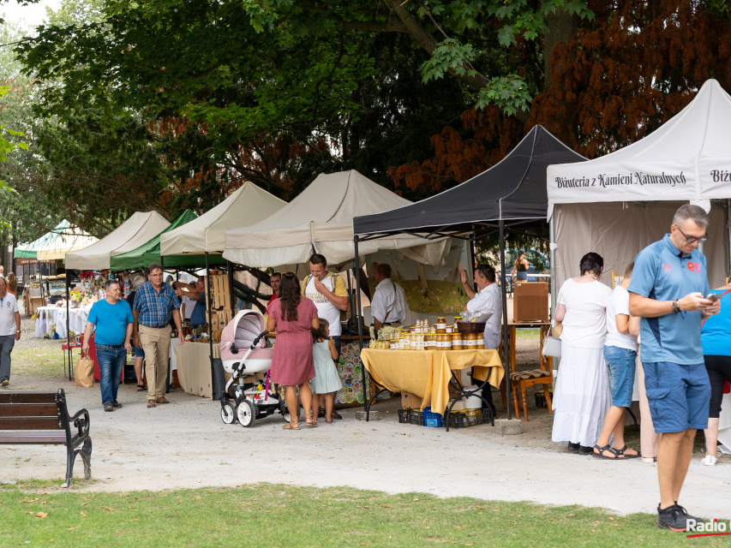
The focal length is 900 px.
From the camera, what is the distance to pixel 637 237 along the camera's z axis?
9.98 metres

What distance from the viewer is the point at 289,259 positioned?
1169 centimetres

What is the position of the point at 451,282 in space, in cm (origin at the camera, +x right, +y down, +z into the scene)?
(139, 15, 1458)

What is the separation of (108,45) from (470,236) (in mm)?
7315

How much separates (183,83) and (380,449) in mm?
8957

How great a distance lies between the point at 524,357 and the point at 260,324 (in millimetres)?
8719

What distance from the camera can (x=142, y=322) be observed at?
12483mm

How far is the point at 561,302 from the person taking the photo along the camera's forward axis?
821 cm

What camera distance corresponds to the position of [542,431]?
949 cm

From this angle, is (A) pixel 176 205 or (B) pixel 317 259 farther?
(A) pixel 176 205

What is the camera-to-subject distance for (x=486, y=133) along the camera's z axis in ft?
46.1

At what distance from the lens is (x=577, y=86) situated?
12620mm

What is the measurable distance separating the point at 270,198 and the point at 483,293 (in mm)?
6026

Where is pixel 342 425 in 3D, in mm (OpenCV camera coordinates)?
(-268, 1764, 10416)

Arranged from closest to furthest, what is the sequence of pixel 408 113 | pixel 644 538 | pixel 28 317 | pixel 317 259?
pixel 644 538, pixel 317 259, pixel 408 113, pixel 28 317

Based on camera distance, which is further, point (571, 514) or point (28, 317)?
point (28, 317)

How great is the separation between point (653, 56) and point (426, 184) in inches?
165

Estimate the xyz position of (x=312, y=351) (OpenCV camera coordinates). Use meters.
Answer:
(-0.61, 0.89, 10.33)

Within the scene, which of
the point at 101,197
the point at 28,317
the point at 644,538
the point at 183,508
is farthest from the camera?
the point at 28,317

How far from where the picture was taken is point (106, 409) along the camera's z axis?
12.3 m

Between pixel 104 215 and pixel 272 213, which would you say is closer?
pixel 272 213

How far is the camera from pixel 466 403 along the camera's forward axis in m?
9.98

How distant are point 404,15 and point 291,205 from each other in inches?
134
